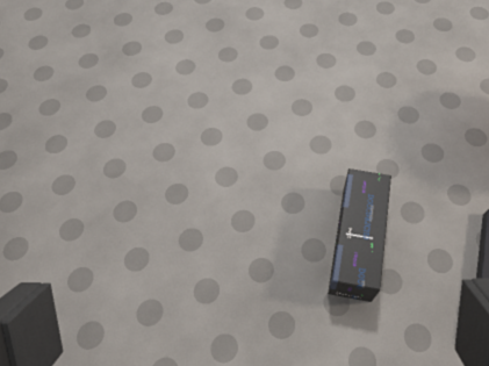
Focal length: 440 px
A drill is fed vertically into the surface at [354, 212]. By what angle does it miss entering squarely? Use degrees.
0 degrees
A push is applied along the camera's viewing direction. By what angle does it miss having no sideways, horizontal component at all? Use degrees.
28 degrees
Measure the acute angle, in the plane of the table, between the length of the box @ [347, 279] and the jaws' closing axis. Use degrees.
79 degrees
